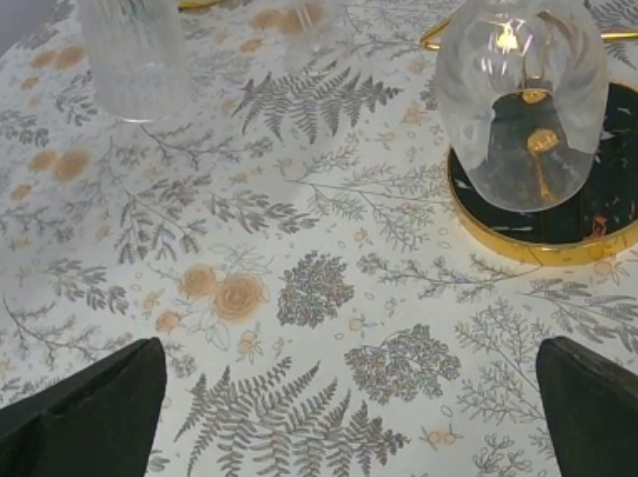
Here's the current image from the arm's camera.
front-most of pixel (451, 256), pixel (42, 162): pixel (451, 256)
depth at pixel (538, 182): 28cm
pixel (107, 54) distance to camera: 34cm
farther from lens, pixel (25, 120) or pixel (426, 304): pixel (25, 120)
viewer distance to pixel (406, 309): 43cm
pixel (406, 309) → pixel (25, 120) length: 49cm
pixel (451, 256)–pixel (42, 162) distance: 43cm
